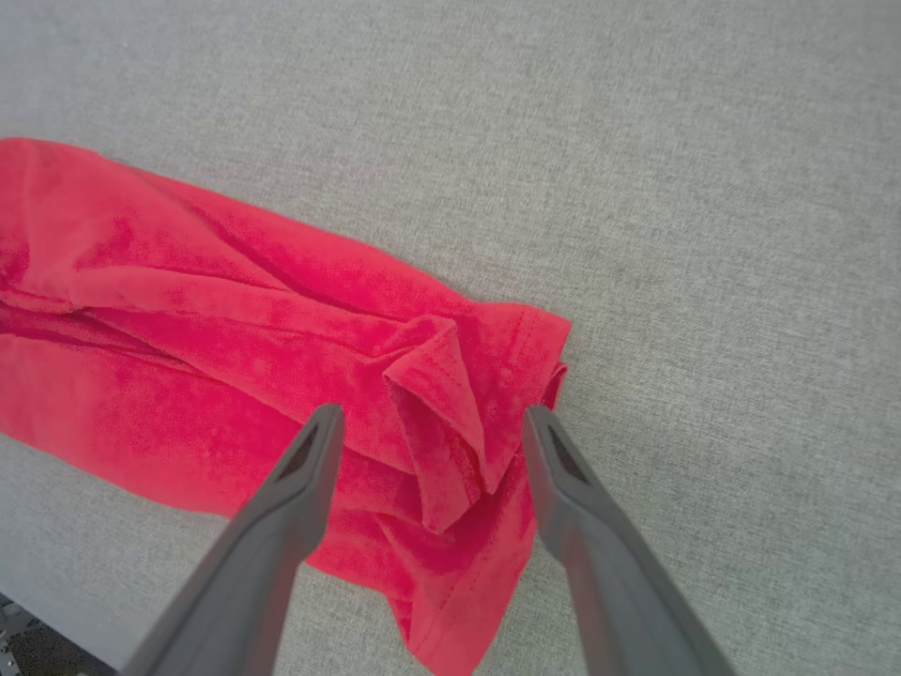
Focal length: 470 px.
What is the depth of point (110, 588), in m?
0.197
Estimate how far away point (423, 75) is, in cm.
21.5
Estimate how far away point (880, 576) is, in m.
0.141
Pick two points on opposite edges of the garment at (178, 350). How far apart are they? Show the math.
Real span ≈ 12.9 cm
Edge pixels: (127, 490), (234, 199)
Span in the image = √((234 - 127)² + (490 - 199)²) = 310 px
